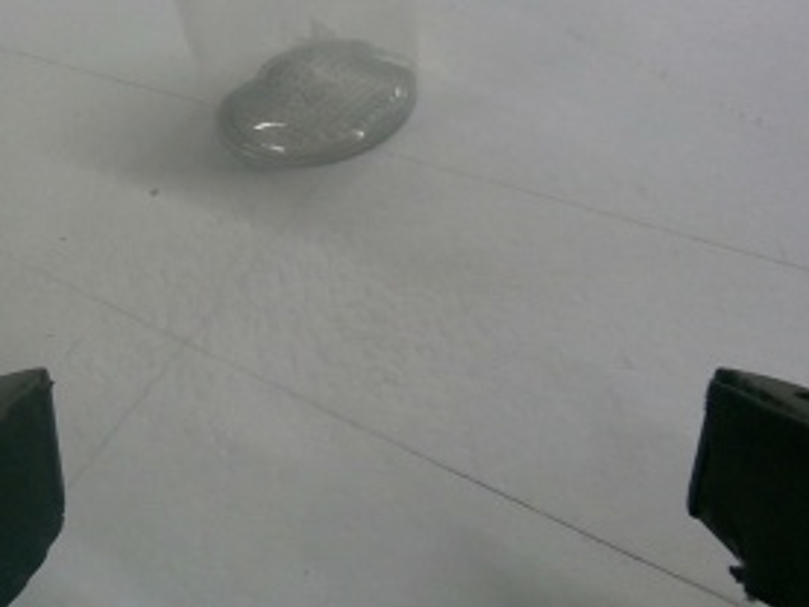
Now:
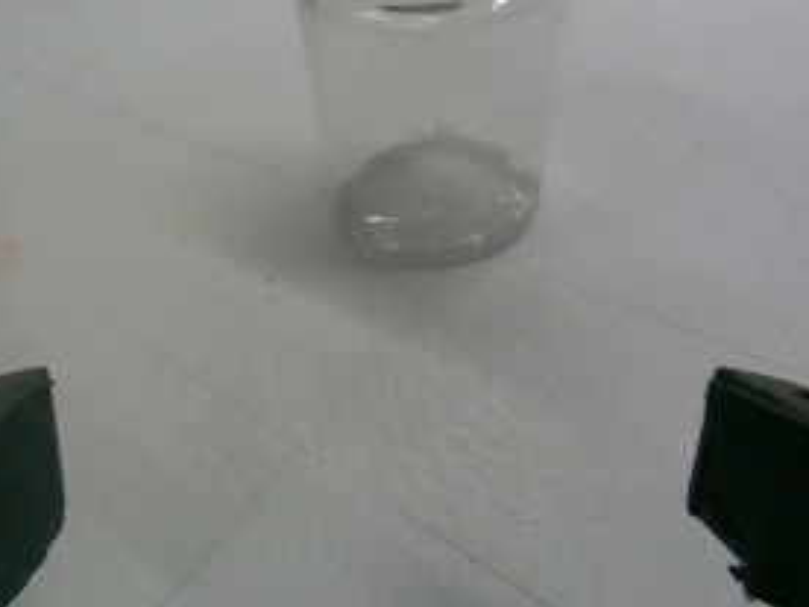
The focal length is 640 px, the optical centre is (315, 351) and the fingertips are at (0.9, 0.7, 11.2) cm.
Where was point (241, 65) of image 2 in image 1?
out of view
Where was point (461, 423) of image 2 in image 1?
[342, 304]
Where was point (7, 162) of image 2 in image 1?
out of view
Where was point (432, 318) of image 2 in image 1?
[313, 211]
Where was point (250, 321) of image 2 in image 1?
[136, 232]
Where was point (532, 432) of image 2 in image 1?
[408, 305]
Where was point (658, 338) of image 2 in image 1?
[527, 208]
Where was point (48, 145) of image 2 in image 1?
out of view
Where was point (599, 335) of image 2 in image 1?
[472, 211]
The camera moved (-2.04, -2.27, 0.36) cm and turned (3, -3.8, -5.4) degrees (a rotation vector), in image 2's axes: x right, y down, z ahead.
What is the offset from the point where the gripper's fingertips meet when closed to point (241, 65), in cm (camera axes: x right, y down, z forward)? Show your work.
Match in image 1: out of view, so can't triangulate
Depth by eye ≈ 32.1 cm
Right of the camera = (x - centre x) * depth / focal length = (241 - 315) * 32.1 / 640 = -3.7 cm
Down from the camera = (y - centre y) * depth / focal length = (65 - 351) * 32.1 / 640 = -14.3 cm
Offset = (right, down, depth) - fingertips = (-3.7, -14.3, 32.1) - (0.9, 0.7, 11.2) = (-4.6, -15.0, 20.9) cm
Between the fingers? no
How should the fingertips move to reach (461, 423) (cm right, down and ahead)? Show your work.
Match in image 1: (342, 304)
Lens distortion: small
Corrected for the turn = (342, 304) rotated by (-3, 3.8, 5.4) degrees = (387, 342)
Parallax in y = 342 - 423 = -81 px
Pixels from centre = 342 - 351 = -9 px
Depth = (focal length * move down - pixels from centre * move ahead) / parallax = (640 * (-2.27) - (-9) * 0.36) / (-81) = (-1452.8 - (-3.24)) / (-81) = -1449.56 / (-81) = 17.9 cm
Right of the camera = (x - centre x) * depth / focal length = (461 - 315) * 17.9 / 640 = 4.1 cm
Down from the camera = (y - centre y) * depth / focal length = (423 - 351) * 17.9 / 640 = 2.0 cm
Offset = (right, down, depth) - fingertips = (4.1, 2.0, 17.9) - (0.9, 0.7, 11.2) = (3.2, 1.3, 6.7) cm
Between the fingers? no
